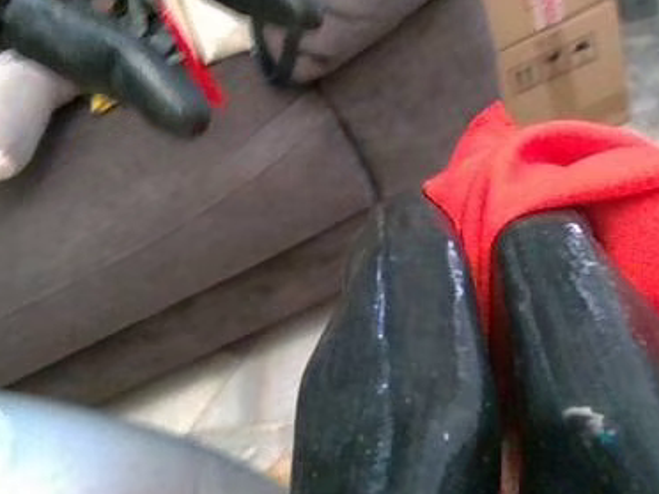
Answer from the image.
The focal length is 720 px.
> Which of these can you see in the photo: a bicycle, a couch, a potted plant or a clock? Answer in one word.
Couch
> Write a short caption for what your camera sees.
Gripper holding red fabric near a sofa
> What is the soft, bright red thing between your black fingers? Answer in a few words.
A red cloth
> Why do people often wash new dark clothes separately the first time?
The dye can run and stain lighter clothes.
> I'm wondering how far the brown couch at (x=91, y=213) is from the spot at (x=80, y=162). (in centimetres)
approx. 6.9 centimetres
